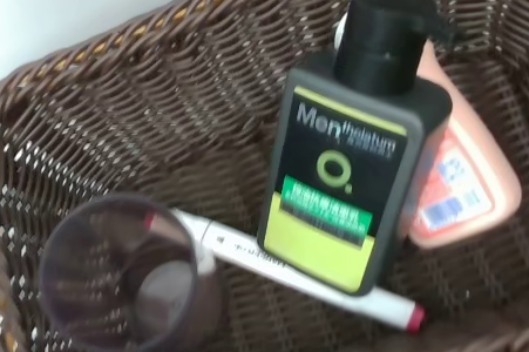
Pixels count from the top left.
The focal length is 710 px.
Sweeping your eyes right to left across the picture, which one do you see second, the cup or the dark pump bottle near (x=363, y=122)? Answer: the cup
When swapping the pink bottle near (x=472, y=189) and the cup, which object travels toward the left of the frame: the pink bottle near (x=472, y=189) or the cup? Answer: the pink bottle
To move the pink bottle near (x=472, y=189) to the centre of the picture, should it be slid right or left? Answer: left
